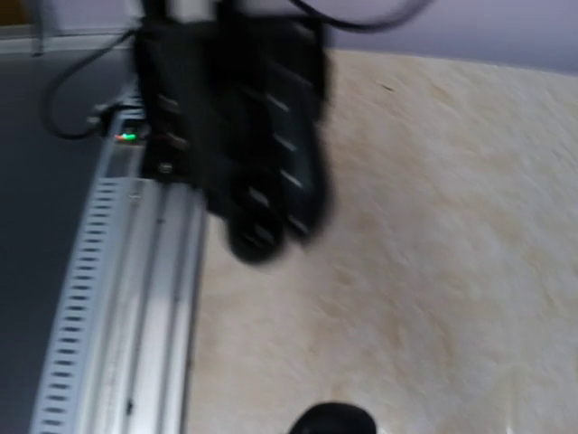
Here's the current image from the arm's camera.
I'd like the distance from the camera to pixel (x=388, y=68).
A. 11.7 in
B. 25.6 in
B
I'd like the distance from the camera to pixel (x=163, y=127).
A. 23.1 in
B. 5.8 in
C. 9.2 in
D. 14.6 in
C
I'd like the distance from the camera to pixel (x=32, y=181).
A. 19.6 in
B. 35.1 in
A
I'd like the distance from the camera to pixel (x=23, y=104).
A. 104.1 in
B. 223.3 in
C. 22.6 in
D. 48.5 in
C
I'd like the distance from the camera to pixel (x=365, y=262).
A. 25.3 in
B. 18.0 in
B
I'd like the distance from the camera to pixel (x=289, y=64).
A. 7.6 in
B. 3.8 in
A
